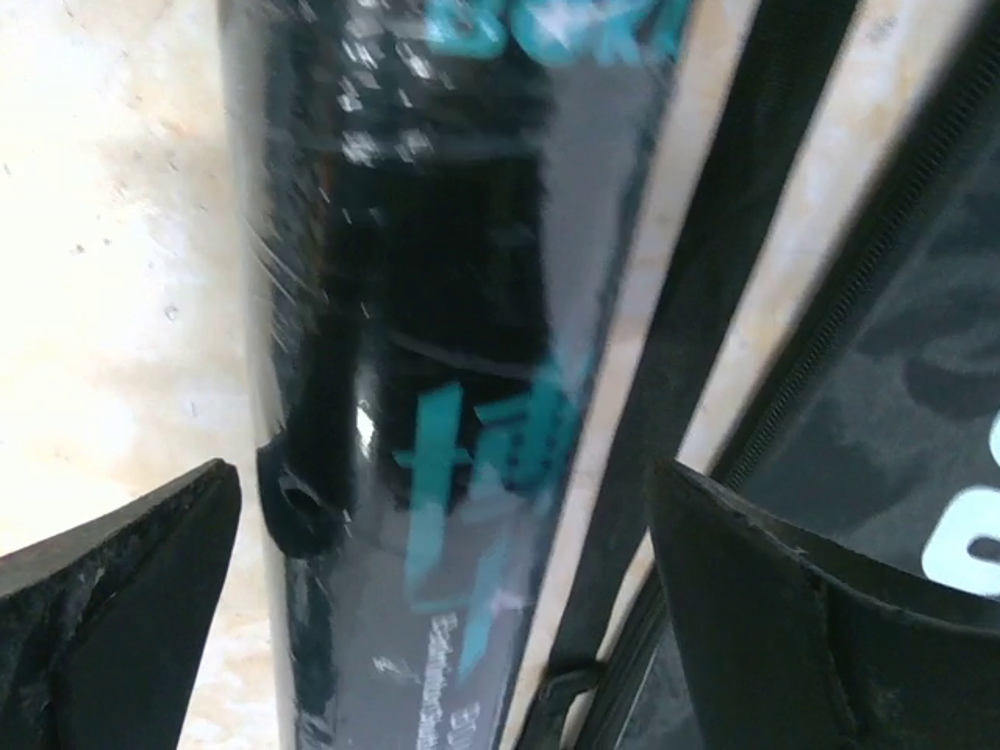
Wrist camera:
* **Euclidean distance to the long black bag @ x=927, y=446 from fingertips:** 14.6 cm
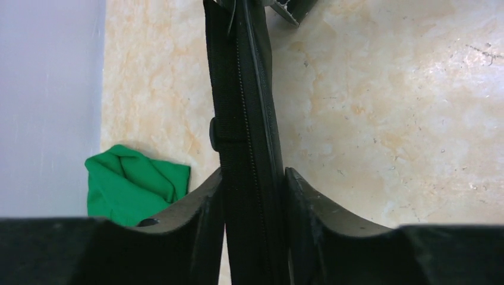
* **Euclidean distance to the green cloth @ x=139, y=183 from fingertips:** 32.0 cm
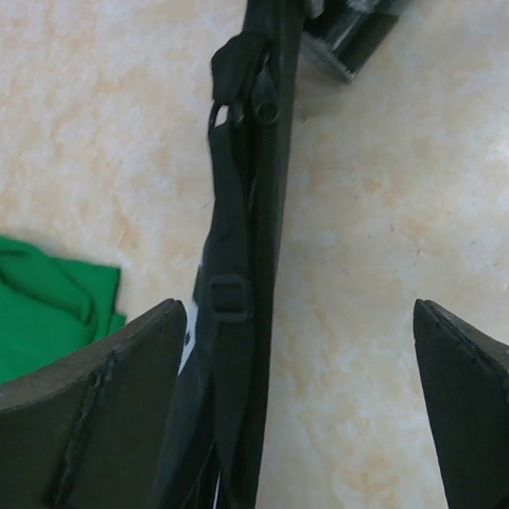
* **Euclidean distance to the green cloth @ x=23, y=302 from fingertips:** 37.3 cm
